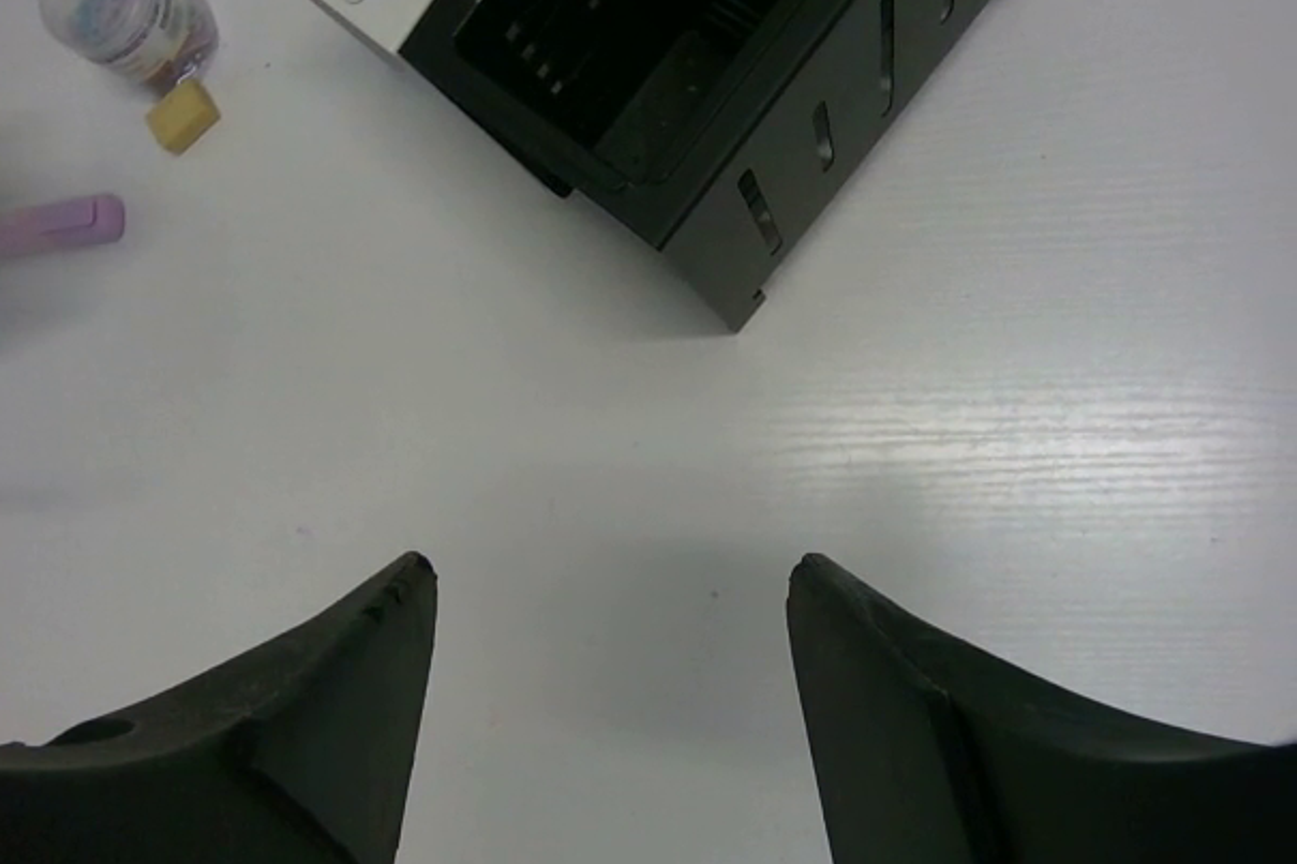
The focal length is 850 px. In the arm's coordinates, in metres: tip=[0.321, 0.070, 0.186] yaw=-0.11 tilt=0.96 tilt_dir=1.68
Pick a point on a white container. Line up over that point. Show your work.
White container: pixel (112, 5)
Where the gripper would land: (766, 538)
Gap right in the picture ≈ -0.291 m
Gap up in the picture ≈ 0.251 m
Picture right, in the arm's axes = (cos(yaw), sin(yaw)) = (cos(-0.11), sin(-0.11)) = (0.994, -0.110)
Picture up, in the arm's axes = (-sin(yaw), cos(yaw)) = (0.110, 0.994)
Move = gap right × picture right + gap up × picture up = -0.291 × (0.994, -0.110) + 0.251 × (0.110, 0.994) = (-0.262, 0.282) m
Target = tip + move = (0.321, 0.070) + (-0.262, 0.282) = (0.059, 0.352) m
Distance to move = √((-0.262)² + 0.282²) = 0.385 m
Lined up before moving (within 0.02 m)? 0.385 ≥ 0.02, so no
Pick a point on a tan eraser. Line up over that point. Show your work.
Tan eraser: pixel (185, 114)
Where the gripper would land: (766, 538)
Gap right in the picture ≈ -0.285 m
Gap up in the picture ≈ 0.214 m
Picture right, in the arm's axes = (cos(yaw), sin(yaw)) = (cos(-0.11), sin(-0.11)) = (0.994, -0.110)
Picture up, in the arm's axes = (-sin(yaw), cos(yaw)) = (0.110, 0.994)
Move = gap right × picture right + gap up × picture up = -0.285 × (0.994, -0.110) + 0.214 × (0.110, 0.994) = (-0.260, 0.244) m
Target = tip + move = (0.321, 0.070) + (-0.260, 0.244) = (0.061, 0.314) m
Distance to move = √((-0.260)² + 0.244²) = 0.357 m
Lined up before moving (within 0.02 m)? 0.357 ≥ 0.02, so no
